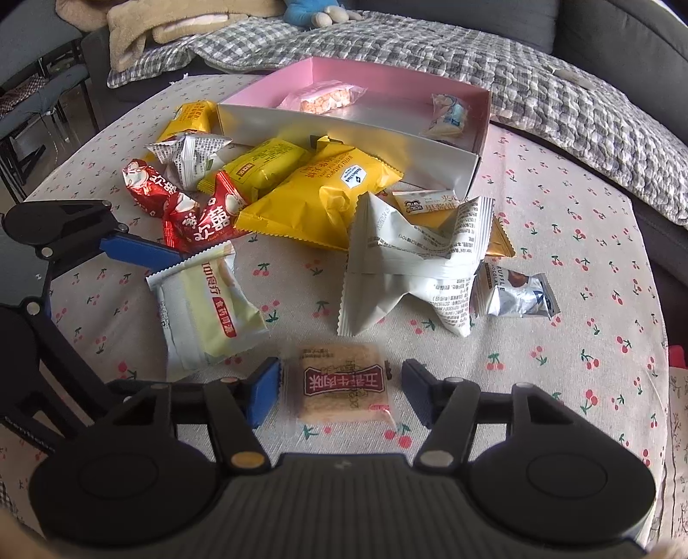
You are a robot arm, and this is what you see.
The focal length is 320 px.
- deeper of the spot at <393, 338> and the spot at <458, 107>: the spot at <458, 107>
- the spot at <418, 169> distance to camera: 0.240 metres
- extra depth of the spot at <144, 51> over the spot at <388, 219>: 0.377 metres
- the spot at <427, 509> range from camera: 0.042 metres
